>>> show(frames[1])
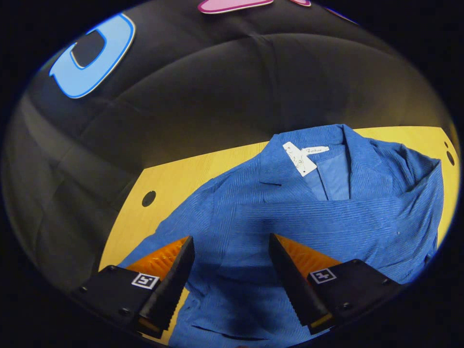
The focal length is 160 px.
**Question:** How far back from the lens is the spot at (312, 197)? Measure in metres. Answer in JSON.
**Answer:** {"result_m": 0.204}

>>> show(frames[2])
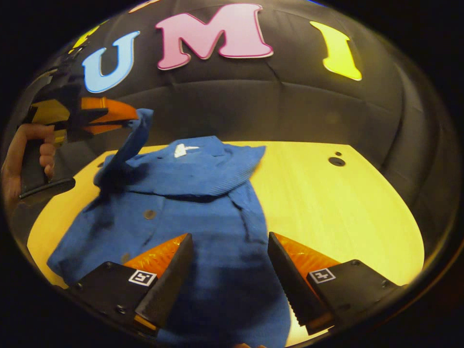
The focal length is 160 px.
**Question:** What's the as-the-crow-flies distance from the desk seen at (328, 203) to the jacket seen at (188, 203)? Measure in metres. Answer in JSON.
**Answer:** {"result_m": 0.261}

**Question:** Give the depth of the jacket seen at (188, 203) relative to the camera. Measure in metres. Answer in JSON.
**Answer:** {"result_m": 0.272}

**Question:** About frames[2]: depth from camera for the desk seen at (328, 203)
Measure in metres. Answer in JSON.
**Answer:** {"result_m": 0.242}

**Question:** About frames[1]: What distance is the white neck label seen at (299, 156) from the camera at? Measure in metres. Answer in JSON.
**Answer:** {"result_m": 0.264}

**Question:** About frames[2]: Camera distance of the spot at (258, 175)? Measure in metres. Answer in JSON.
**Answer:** {"result_m": 0.337}

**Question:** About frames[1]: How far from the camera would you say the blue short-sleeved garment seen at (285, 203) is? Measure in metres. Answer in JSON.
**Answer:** {"result_m": 0.215}

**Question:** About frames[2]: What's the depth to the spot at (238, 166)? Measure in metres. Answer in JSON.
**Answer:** {"result_m": 0.297}

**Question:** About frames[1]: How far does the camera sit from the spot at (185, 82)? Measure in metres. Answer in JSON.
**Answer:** {"result_m": 0.219}

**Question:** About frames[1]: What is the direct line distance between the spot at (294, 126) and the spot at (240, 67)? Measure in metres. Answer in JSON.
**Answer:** {"result_m": 0.173}

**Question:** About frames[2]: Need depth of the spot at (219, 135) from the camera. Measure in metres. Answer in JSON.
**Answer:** {"result_m": 0.529}

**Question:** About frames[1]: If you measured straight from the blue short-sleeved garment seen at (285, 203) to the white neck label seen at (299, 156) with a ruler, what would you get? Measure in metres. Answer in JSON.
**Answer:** {"result_m": 0.106}

